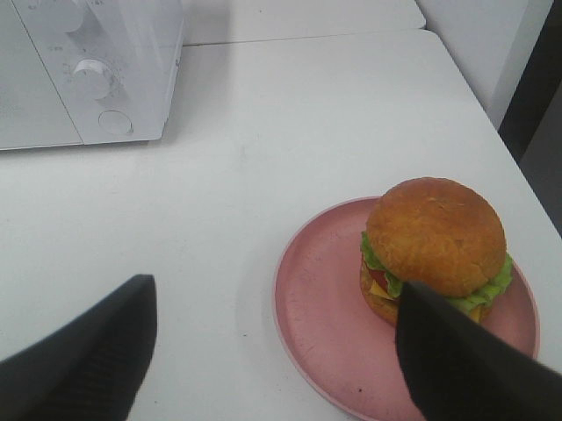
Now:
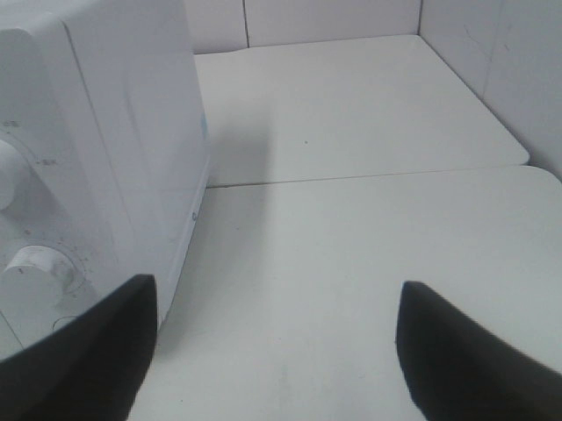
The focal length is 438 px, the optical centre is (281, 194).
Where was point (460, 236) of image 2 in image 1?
[362, 75]
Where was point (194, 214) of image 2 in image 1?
[177, 61]
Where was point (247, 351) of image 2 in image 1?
[219, 139]
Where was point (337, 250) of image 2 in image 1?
[279, 85]
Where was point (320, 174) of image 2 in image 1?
[270, 35]
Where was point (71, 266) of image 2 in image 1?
[112, 73]
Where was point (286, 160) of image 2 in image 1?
[244, 25]
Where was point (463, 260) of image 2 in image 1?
[360, 88]
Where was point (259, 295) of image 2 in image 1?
[226, 111]
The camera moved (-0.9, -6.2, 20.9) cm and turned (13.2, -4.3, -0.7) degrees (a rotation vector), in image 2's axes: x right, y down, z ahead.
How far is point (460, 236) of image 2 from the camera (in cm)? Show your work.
Same point in image 1: (362, 75)
Lens distortion: small
With the camera's turn undone = (362, 75) rotated by (-13.2, 4.3, 0.7) degrees = (394, 179)
Parallax in x = 394 - 460 = -66 px
Pixels from centre = 394 - 281 = 113 px
Depth = (focal length × move right - pixels from centre × move ahead) / parallax = (438 × (-0.9) - 113 × 20.9) / (-66) = (-394.2 - 2361.7) / (-66) = -2755.9 / (-66) = 41.8 cm
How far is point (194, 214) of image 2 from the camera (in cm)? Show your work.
Same point in image 1: (177, 61)
Lens distortion: small
With the camera's turn undone = (177, 61) rotated by (-13.2, 4.3, 0.7) degrees = (216, 166)
Parallax in y = 166 - 214 = -48 px
Pixels from centre = 166 - 194 = -28 px
Depth = (focal length × move down - pixels from centre × move ahead) / parallax = (438 × (-6.2) - (-28) × 20.9) / (-48) = (-2715.6 - (-585.2)) / (-48) = -2130.4 / (-48) = 44.4 cm
